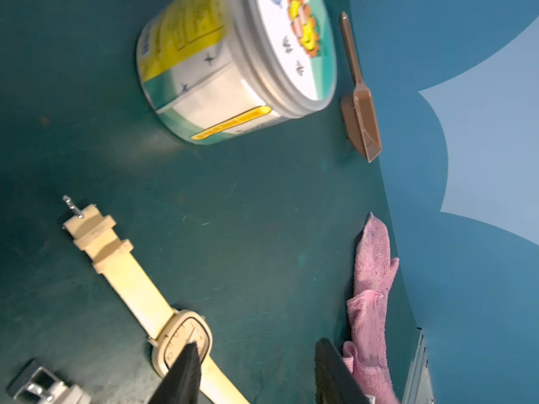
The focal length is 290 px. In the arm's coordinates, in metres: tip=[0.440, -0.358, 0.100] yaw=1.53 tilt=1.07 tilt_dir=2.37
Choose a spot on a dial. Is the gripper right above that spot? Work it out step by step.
Dial: at (176, 333)
Going straight down, the gripper lands at: (132, 316)
Error right in the picture ≈ 0.025 m
Error up in the picture ≈ -0.011 m
Picture right, in the arm's axes = (cos(yaw), sin(yaw)) = (cos(1.53), sin(1.53)) = (0.041, 0.999)
Picture up, in the arm's axes = (-sin(yaw), cos(yaw)) = (-0.999, 0.041)
Move = error right · picture right + error up · picture up = 0.025 · (0.041, 0.999) + (-0.011) · (-0.999, 0.041) = (0.012, 0.025) m
Goal = tip + move = (0.440, -0.358) + (0.012, 0.025) = (0.452, -0.333) m
Length of the move = √(0.012² + 0.025²) = 0.028 m
Lined up (within 0.02 m)? 0.028 ≥ 0.02, so no
